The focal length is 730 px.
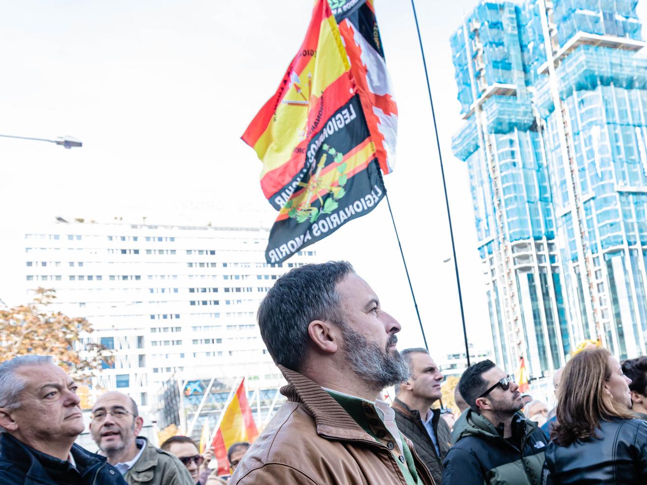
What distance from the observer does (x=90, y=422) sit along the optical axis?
18.2 ft

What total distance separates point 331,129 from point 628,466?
13.1 ft

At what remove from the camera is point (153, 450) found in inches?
185

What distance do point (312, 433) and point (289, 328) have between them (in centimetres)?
53

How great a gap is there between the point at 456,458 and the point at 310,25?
4.45 metres

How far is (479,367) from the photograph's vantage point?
15.8 feet

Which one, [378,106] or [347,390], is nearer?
[347,390]

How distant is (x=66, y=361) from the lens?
20.1 metres

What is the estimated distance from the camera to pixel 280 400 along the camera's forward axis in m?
76.3

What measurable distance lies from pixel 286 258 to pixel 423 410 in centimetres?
215

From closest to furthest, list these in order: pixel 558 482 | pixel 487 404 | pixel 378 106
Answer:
1. pixel 558 482
2. pixel 487 404
3. pixel 378 106

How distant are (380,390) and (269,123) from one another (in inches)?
196

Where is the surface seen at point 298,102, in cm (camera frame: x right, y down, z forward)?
(-23, -135, 714)

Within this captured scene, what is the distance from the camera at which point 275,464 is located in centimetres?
213

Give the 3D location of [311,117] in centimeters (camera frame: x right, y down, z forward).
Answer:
(-11, -114, 677)

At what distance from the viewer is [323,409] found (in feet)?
7.71

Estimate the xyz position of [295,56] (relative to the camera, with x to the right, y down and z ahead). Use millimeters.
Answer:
(-262, -1797, 7164)

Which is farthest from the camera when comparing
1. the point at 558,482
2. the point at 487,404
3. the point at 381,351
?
the point at 487,404

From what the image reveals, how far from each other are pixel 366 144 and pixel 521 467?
10.0ft

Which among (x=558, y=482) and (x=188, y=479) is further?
(x=188, y=479)

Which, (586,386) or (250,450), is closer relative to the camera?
(250,450)

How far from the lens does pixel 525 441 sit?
435 cm

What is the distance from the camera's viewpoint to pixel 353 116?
638 cm
